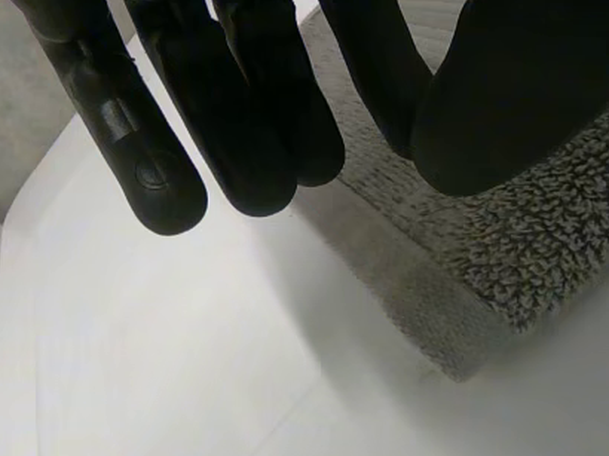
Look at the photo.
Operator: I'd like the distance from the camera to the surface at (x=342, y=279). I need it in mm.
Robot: Roughly 197 millimeters from the viewpoint.
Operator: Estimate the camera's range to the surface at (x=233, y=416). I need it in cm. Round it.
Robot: Approximately 20 centimeters.
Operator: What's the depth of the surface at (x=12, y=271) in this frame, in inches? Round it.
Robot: Depth: 20 inches.
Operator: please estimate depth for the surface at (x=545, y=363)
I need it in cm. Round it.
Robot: 14 centimeters from the camera.
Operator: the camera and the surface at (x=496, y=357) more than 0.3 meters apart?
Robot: no
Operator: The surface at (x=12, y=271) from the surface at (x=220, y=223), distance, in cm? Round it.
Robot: Roughly 31 centimeters.
